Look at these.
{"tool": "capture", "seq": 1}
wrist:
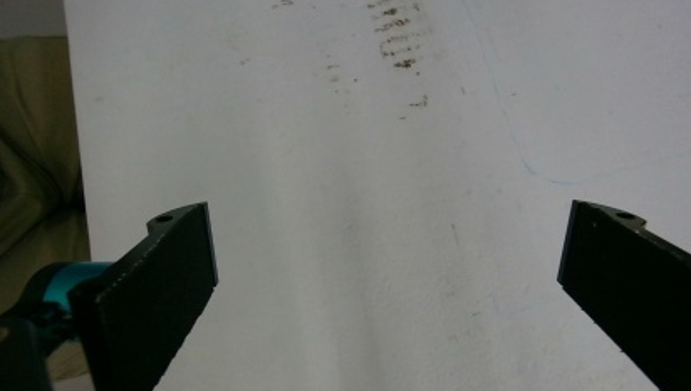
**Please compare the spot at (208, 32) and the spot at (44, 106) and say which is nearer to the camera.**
the spot at (208, 32)

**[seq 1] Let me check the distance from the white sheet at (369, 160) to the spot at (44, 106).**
363mm

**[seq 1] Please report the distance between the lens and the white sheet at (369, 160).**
256mm

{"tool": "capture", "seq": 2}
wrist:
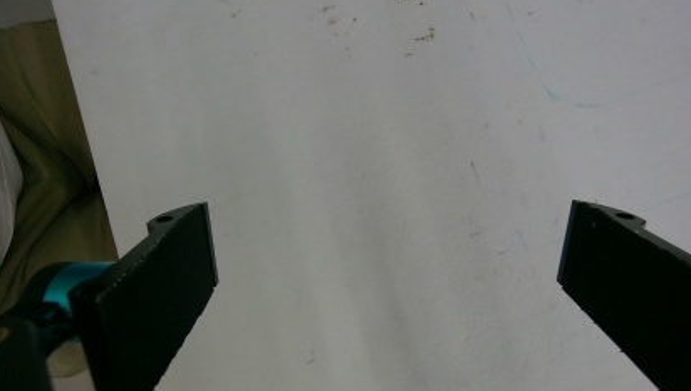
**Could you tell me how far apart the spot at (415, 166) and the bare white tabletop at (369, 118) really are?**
44mm

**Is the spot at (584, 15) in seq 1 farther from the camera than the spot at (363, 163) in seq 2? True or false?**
true

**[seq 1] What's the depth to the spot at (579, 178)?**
260mm

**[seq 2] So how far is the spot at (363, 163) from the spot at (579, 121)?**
144mm

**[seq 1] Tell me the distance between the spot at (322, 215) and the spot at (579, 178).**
186mm

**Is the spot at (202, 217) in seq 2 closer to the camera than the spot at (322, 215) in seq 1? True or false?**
true

